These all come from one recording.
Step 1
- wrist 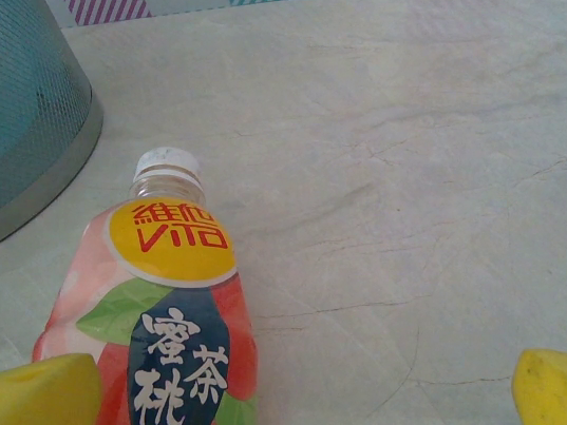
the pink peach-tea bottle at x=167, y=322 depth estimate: 116 millimeters
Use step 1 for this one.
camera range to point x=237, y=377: 122 millimeters
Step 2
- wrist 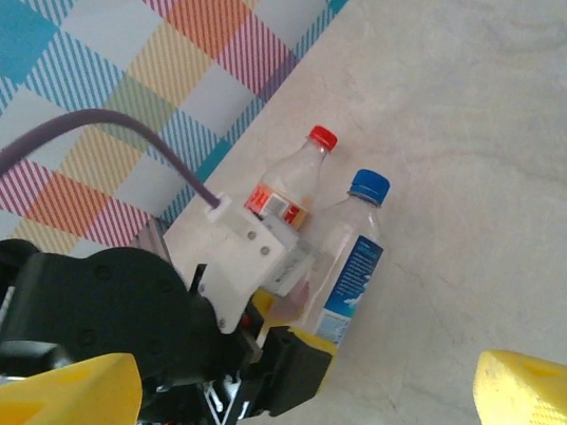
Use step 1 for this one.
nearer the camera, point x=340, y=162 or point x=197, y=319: Point x=197, y=319
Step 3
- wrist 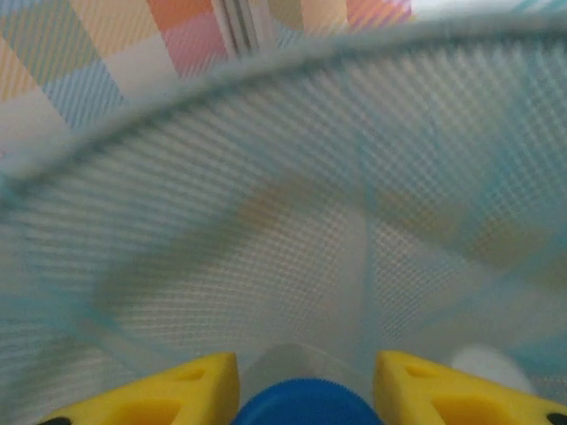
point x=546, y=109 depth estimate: 100 millimeters
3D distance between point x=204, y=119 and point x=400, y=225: 76 millimeters
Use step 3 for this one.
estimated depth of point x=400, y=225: 141 millimeters
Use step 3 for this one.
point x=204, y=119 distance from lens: 100 millimeters
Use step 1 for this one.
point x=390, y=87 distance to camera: 270 millimeters
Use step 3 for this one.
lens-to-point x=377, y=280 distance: 157 millimeters
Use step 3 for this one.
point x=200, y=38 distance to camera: 625 millimeters
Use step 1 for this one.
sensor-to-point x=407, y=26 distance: 316 millimeters
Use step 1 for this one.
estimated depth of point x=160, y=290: 121 millimeters
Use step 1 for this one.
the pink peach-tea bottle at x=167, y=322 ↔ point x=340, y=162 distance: 145 millimeters
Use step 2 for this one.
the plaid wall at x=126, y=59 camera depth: 554 millimeters
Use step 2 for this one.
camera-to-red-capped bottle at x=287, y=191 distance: 424 millimeters
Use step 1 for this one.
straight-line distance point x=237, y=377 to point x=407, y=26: 294 millimeters
